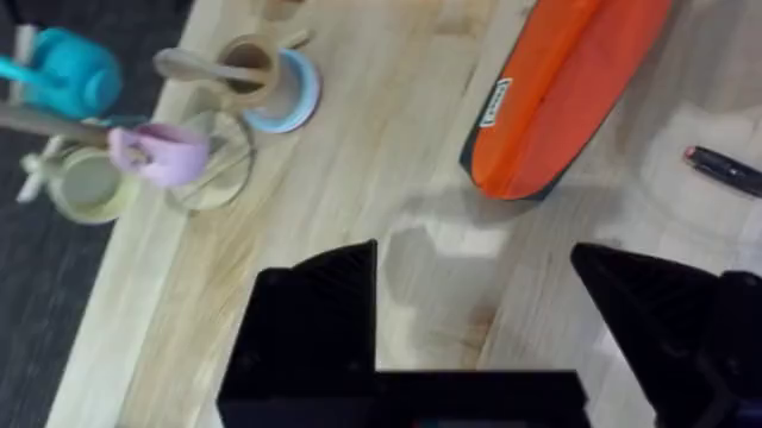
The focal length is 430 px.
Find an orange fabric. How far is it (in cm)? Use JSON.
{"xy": [586, 41], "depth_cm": 27.3}
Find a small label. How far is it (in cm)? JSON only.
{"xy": [501, 88], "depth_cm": 32.2}
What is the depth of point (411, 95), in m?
0.392
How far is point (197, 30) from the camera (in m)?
0.467
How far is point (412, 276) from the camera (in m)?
0.380
